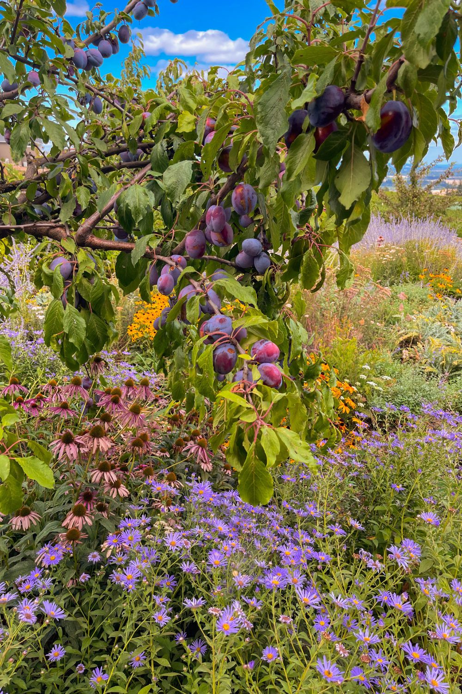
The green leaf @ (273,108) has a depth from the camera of 50 centimeters.
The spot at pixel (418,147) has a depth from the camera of 47 centimeters.
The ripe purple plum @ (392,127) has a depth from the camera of 44 centimeters.
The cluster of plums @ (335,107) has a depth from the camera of 46 centimeters.
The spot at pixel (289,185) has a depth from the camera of 50 centimeters.
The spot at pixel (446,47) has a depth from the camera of 39 centimeters.
